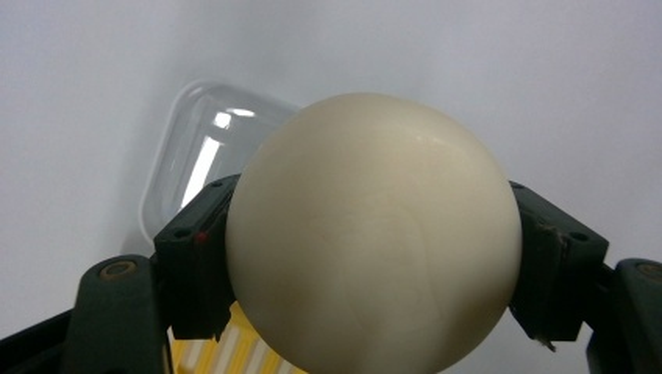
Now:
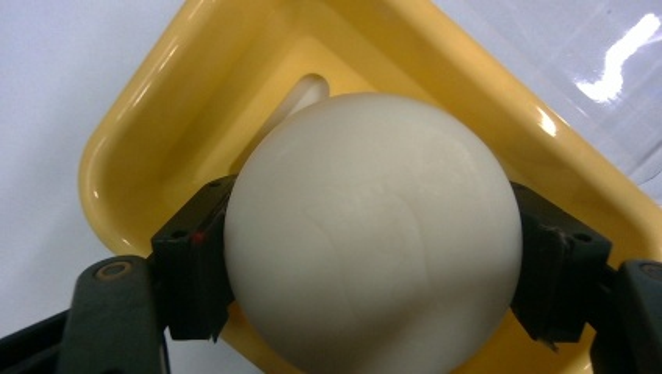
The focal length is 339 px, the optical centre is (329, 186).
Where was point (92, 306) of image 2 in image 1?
on the gripper
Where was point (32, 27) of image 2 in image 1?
[38, 303]
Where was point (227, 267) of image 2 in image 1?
on the gripper
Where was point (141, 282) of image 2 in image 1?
on the gripper
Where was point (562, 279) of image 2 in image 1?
on the gripper
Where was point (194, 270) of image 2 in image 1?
on the gripper
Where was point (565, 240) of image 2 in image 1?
on the gripper
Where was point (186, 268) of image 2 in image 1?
on the gripper
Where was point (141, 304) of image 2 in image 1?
on the gripper
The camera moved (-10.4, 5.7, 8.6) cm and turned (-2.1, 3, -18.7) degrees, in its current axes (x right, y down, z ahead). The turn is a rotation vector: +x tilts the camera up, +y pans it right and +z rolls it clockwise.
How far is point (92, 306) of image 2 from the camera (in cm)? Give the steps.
Same point in image 1: it moves with the camera, so can't triangulate
Depth by eye ≈ 5.7 cm
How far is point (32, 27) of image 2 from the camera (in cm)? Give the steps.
Same point in image 1: (38, 303)
Lens distortion: small
Corrected for the turn = (38, 303) rotated by (2.1, -3, 18.7) degrees = (-14, 189)
Parallax in y = 189 - 27 = 162 px
Pixels from centre = 189 - 186 = 3 px
Depth = (focal length * move down - pixels from centre * move ahead) / parallax = (339 * 5.7 - 3 * 8.6) / 162 = (1932.3 - 25.8) / 162 = 1906.5 / 162 = 11.8 cm
